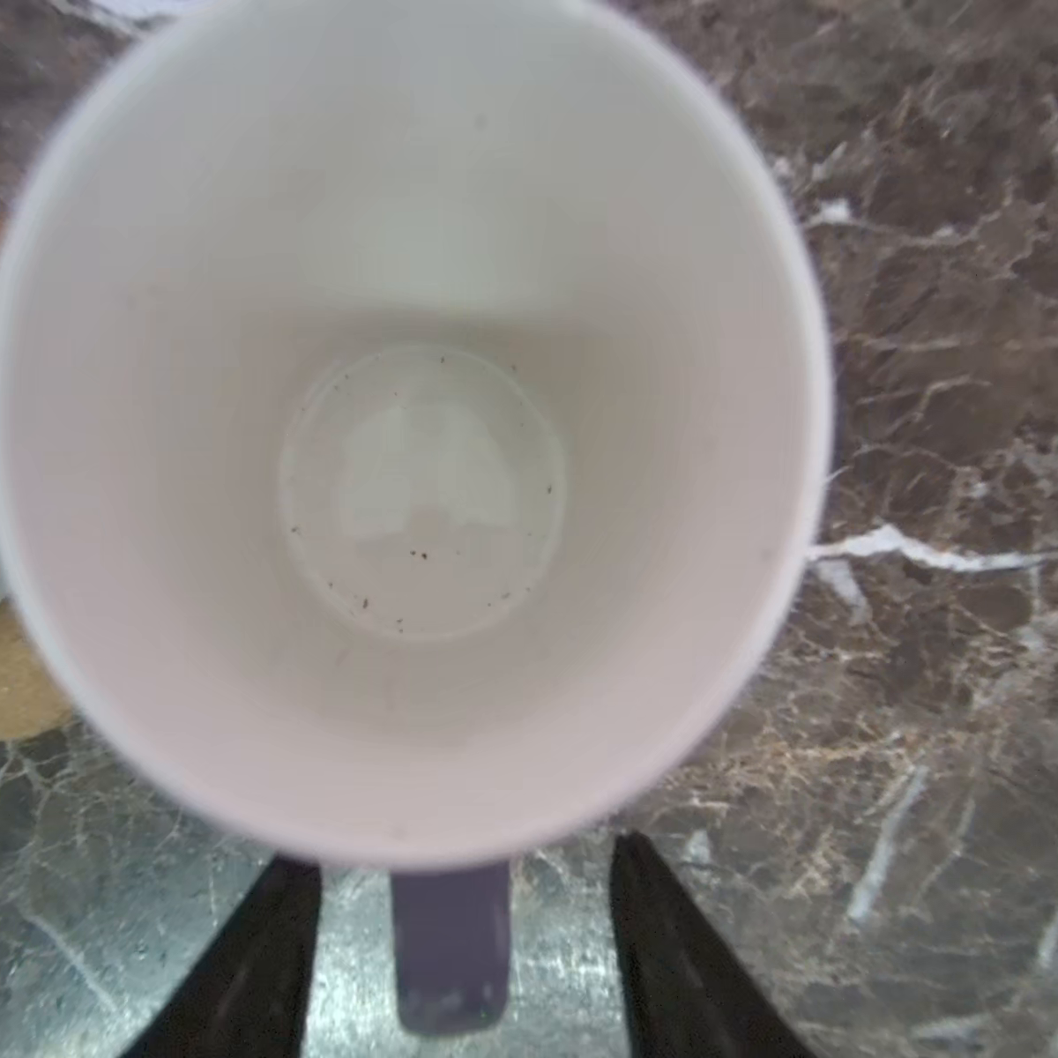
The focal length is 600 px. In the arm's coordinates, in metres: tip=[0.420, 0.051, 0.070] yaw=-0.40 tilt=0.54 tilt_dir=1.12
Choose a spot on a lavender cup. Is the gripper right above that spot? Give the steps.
Lavender cup: at (398, 413)
Where the gripper would land: (453, 867)
Gap right in the picture ~ -0.012 m
Gap up in the picture ~ 0.080 m
Picture right, in the arm's axes = (cos(yaw), sin(yaw)) = (cos(-0.40), sin(-0.40)) = (0.921, -0.389)
Picture up, in the arm's axes = (-sin(yaw), cos(yaw)) = (0.389, 0.921)
Move = gap right * picture right + gap up * picture up = -0.012 * (0.921, -0.389) + 0.080 * (0.389, 0.921) = (0.020, 0.078) m
Goal = tip + move = (0.420, 0.051) + (0.020, 0.078) = (0.440, 0.129) m
Distance to move = sqrt(0.020**2 + 0.078**2) = 0.081 m
Lined up (within 0.02 m)? 0.081 >= 0.02, so no
